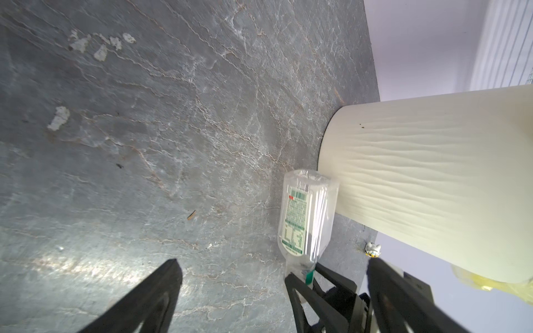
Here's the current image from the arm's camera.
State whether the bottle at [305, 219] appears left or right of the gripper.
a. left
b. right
b. right
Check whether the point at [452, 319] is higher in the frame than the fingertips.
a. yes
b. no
b. no
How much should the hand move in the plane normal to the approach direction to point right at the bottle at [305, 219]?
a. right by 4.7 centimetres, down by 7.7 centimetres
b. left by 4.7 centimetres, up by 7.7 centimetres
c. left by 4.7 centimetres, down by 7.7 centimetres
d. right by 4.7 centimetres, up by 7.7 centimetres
a. right by 4.7 centimetres, down by 7.7 centimetres
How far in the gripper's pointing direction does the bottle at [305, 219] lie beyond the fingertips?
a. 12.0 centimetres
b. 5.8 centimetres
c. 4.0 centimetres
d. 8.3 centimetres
a. 12.0 centimetres
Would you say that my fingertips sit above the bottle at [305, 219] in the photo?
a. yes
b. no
b. no
